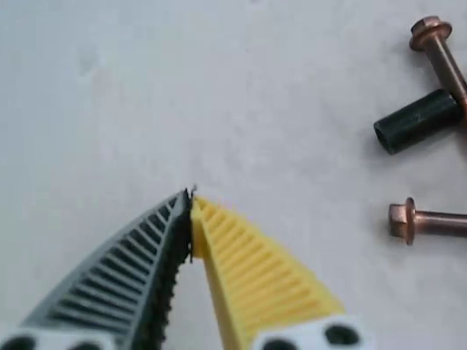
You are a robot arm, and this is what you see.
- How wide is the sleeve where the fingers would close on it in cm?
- 1.8 centimeters.
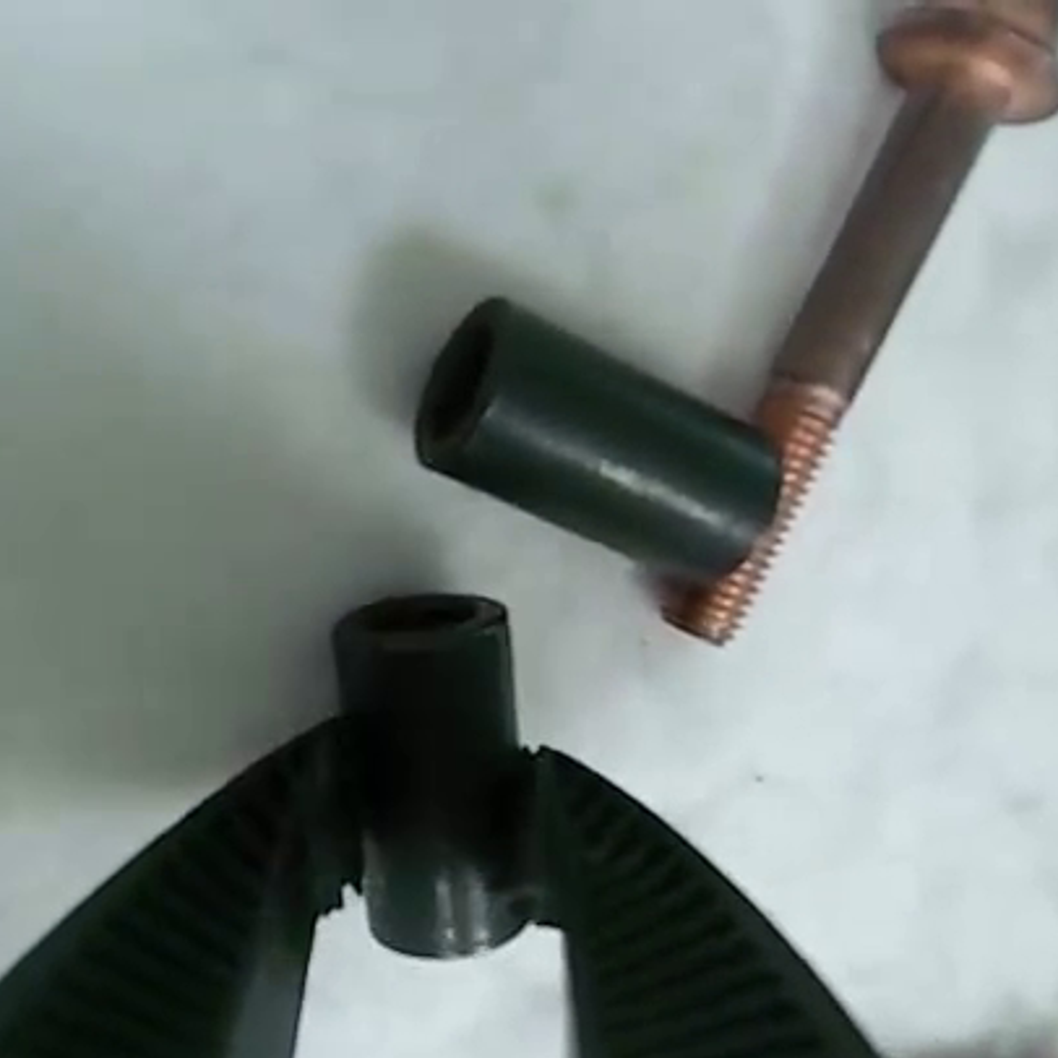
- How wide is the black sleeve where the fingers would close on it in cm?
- 1.8 centimeters.
